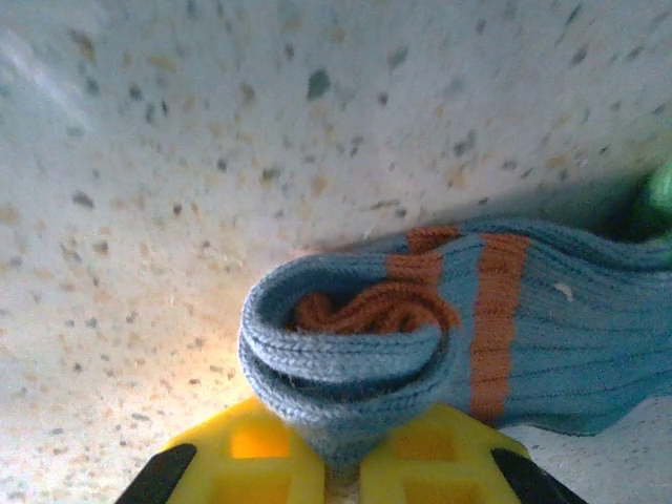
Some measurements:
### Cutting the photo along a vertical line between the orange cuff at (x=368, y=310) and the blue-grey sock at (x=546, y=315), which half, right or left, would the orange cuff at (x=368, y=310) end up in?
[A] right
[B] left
[B]

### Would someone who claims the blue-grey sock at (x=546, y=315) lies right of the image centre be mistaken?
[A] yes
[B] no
[B]

